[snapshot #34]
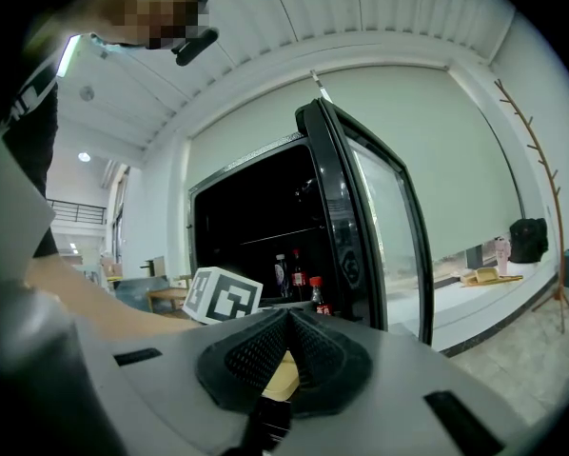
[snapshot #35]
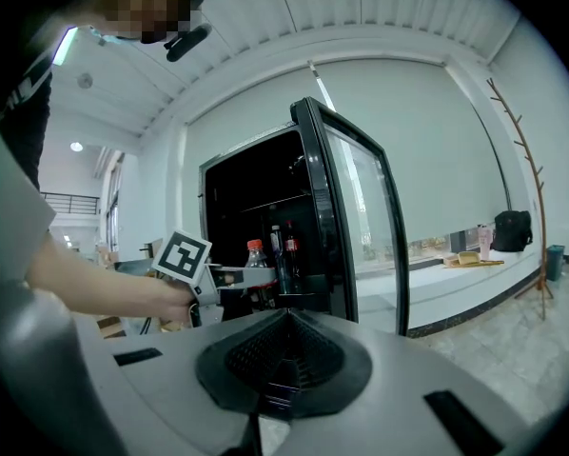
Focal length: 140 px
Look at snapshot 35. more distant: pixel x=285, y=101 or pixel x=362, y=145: pixel x=285, y=101
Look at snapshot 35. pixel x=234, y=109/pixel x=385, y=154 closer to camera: pixel x=385, y=154
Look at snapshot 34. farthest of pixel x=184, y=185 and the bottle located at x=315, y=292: pixel x=184, y=185
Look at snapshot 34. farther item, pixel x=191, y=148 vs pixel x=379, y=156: pixel x=191, y=148
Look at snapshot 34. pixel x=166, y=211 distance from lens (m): 1.286
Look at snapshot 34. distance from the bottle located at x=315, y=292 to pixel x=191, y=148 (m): 2.214
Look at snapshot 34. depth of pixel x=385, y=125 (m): 0.839
